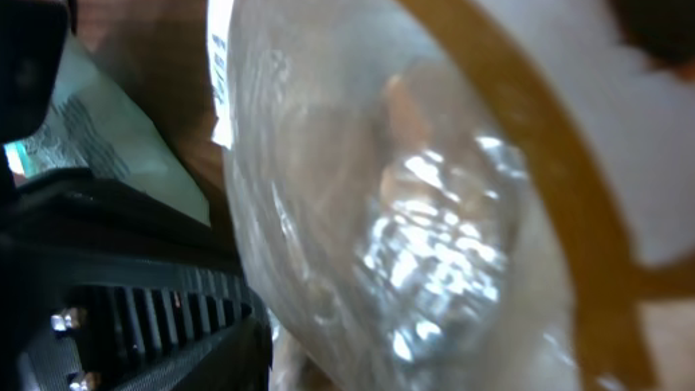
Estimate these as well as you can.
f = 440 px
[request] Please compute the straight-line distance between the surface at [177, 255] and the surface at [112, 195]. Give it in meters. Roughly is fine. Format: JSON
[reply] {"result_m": 0.04}
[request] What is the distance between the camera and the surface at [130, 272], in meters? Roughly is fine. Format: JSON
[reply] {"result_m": 0.12}
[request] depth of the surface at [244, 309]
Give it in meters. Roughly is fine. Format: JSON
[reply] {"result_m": 0.13}
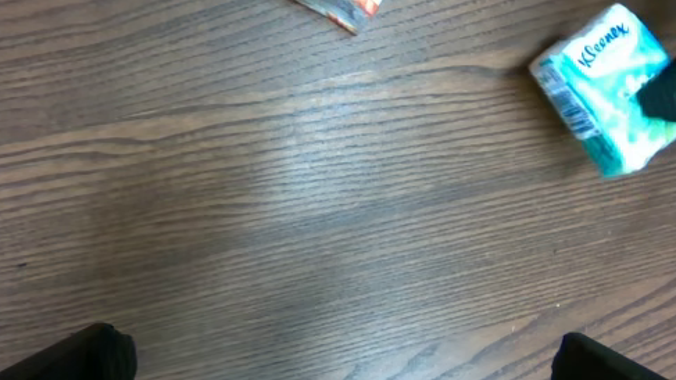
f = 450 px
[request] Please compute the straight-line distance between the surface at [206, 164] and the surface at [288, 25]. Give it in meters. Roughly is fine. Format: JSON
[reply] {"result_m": 0.09}
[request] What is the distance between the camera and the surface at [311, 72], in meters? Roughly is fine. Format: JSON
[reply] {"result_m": 0.25}
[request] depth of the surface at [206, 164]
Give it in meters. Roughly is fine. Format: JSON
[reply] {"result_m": 0.24}
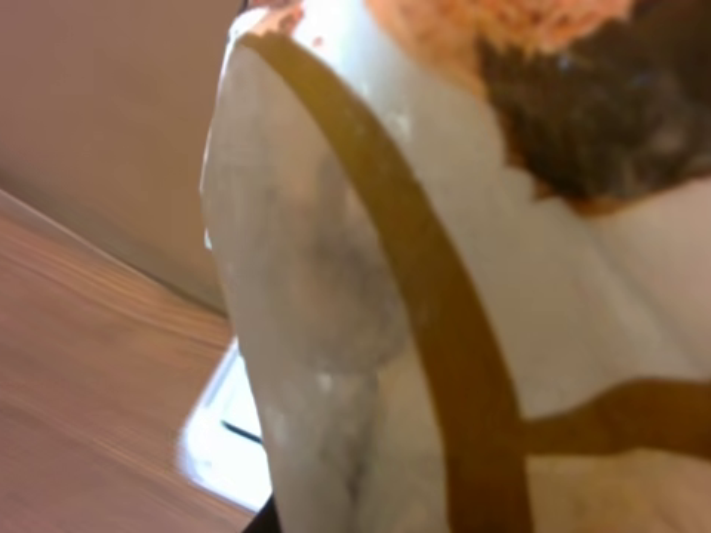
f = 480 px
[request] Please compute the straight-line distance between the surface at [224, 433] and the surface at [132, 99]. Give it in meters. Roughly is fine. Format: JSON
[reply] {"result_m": 0.27}
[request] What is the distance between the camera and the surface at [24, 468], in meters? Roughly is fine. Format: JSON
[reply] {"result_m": 0.40}
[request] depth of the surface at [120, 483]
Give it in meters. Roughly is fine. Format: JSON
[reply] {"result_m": 0.40}
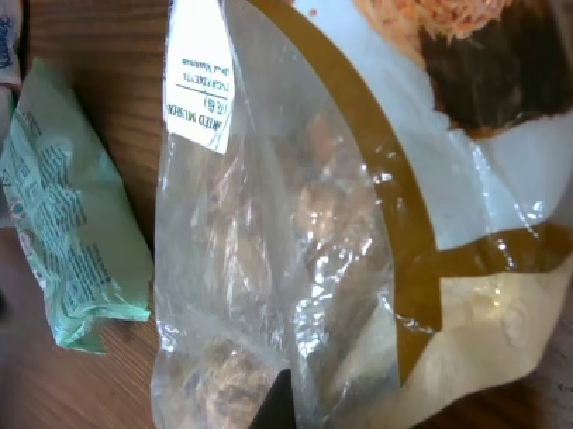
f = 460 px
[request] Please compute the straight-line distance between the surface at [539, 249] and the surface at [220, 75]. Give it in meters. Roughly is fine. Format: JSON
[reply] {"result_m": 0.09}
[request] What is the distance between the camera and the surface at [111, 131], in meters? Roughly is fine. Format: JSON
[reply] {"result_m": 0.20}
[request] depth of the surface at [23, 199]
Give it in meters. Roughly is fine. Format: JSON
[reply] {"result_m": 0.21}
